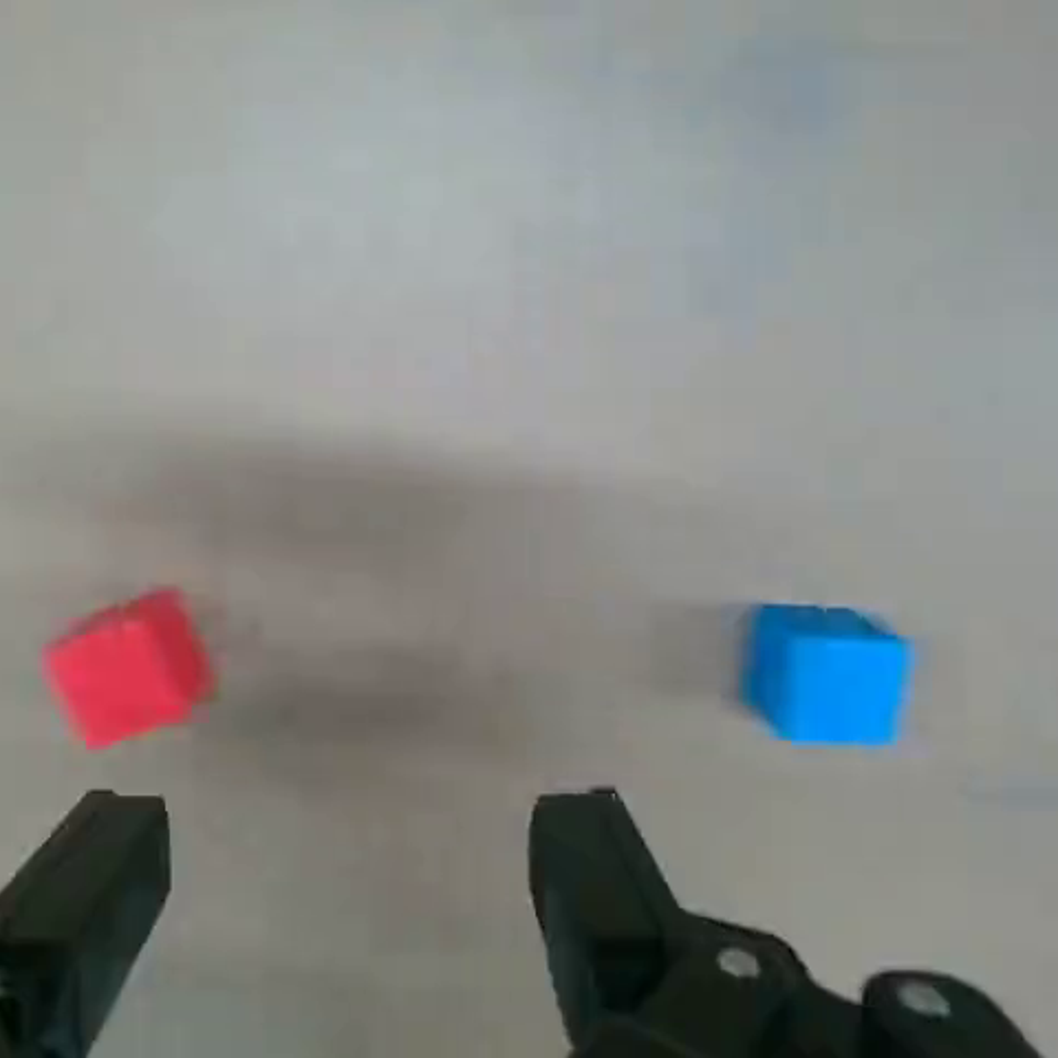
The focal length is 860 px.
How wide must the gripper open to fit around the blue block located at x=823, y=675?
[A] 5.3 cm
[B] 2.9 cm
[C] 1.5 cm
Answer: [A] 5.3 cm
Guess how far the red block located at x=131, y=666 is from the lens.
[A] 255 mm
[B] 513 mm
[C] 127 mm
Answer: [A] 255 mm
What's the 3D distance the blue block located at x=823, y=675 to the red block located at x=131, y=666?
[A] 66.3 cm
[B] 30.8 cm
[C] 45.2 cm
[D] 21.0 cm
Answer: [D] 21.0 cm
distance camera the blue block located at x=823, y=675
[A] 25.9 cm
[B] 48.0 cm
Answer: [A] 25.9 cm
